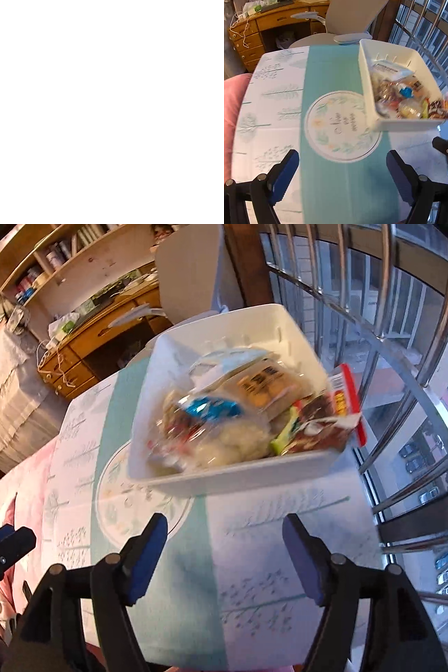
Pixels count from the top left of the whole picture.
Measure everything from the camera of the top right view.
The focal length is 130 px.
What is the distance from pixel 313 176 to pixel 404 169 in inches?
9.21

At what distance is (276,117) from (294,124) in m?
0.064

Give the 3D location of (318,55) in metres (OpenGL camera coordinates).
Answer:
(-0.069, 0.225, -0.468)

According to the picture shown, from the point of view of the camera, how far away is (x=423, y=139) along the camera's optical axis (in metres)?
0.308

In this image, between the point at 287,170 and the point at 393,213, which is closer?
the point at 287,170

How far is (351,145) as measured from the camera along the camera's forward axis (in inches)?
11.82

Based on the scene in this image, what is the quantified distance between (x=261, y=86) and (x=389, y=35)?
0.920m

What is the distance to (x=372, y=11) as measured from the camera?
53.5 centimetres

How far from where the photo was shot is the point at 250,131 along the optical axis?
1.010 feet

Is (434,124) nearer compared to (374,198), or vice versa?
(374,198)

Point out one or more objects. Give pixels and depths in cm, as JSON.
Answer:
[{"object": "counter", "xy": [276, 122], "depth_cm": 32.5}]

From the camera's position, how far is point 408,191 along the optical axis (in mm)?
63

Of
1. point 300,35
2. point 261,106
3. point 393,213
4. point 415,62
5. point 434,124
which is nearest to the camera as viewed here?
point 393,213

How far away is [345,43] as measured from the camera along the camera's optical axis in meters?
0.507

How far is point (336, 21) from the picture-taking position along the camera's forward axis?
2.511 ft

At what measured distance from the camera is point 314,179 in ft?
0.847

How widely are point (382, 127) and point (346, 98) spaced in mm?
137

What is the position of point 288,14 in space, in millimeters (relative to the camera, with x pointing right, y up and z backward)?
(-412, 828, -783)
